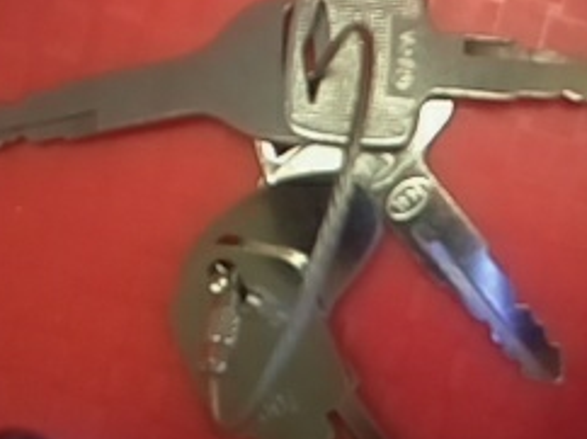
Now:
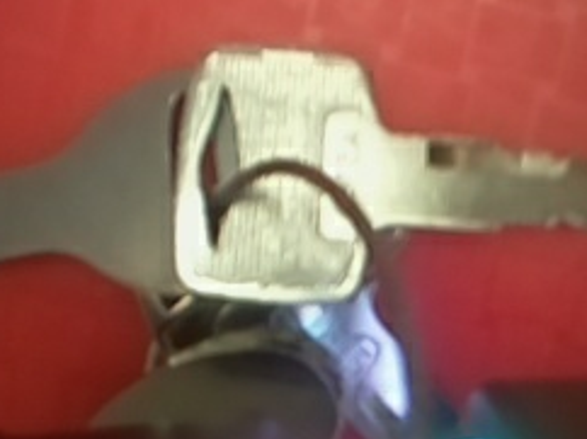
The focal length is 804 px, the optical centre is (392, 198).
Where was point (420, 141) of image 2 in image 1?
[459, 38]
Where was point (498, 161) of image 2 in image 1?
[516, 54]
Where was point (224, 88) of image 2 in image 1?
out of view
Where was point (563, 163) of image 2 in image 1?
[565, 58]
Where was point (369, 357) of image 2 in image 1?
[416, 197]
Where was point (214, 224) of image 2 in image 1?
[310, 103]
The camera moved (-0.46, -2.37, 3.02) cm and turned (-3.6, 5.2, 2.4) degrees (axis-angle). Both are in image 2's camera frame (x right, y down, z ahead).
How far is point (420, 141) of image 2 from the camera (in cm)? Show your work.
In image 1: (459, 38)
Lens distortion: small
Without the rotation = (459, 38) rotated by (3.6, -5.2, -2.4) degrees = (378, -16)
Shift in y = -16 − 141 = -157 px
Pixels from centre = -16 − 198 = -214 px
Depth = (focal length × move down − pixels from centre × move ahead) ÷ shift = (804 × (-2.37) − (-214) × 3.02) ÷ (-157) = (-1905.48 − (-646.28)) ÷ (-157) = -1259.2 ÷ (-157) = 8.0 cm
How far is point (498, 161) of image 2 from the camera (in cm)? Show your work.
In image 1: (516, 54)
Lens distortion: small
Without the rotation = (516, 54) rotated by (3.6, -5.2, -2.4) degrees = (436, -1)
Shift in y = -1 − 161 = -162 px
Pixels from centre = -1 − 198 = -199 px
Depth = (focal length × move down − pixels from centre × move ahead) ÷ shift = (804 × (-2.37) − (-199) × 3.02) ÷ (-162) = (-1905.48 − (-600.98)) ÷ (-162) = -1304.5 ÷ (-162) = 8.1 cm
